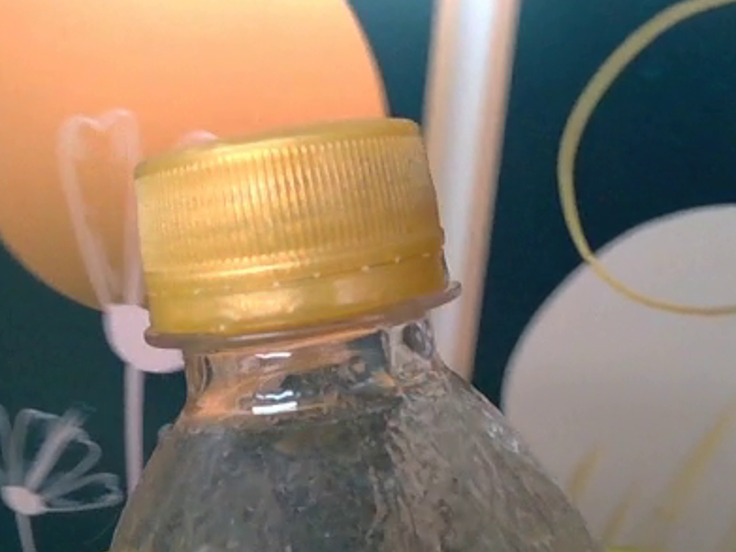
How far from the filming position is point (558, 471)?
0.497 m

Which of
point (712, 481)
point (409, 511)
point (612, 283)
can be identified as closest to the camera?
point (409, 511)

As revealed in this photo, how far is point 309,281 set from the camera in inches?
2.61

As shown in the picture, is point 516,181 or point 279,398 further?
point 516,181

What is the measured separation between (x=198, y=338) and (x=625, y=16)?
411 mm

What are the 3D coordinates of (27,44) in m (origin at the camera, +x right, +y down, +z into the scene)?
(-0.199, -0.135, 0.435)

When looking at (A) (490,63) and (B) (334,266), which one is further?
(A) (490,63)

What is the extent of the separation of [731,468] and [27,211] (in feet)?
1.594

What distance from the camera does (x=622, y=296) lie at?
1.516 feet

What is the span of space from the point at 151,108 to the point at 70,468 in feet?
0.841

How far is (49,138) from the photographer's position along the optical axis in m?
0.449

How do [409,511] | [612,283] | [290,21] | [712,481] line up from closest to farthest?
[409,511] → [290,21] → [612,283] → [712,481]

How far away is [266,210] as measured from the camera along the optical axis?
6.7 centimetres

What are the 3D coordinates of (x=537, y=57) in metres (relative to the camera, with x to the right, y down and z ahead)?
(0.095, -0.122, 0.427)

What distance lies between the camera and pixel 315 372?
0.223 ft

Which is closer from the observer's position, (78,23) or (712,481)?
(78,23)

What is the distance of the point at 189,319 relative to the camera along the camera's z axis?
0.233ft

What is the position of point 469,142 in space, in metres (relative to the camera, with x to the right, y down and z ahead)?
(0.059, -0.078, 0.441)

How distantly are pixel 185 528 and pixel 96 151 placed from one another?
42.3 centimetres

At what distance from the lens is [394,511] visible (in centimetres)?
6.0

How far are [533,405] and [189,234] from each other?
0.442 metres

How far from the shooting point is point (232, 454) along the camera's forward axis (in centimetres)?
6.7

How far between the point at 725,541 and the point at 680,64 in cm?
32.0
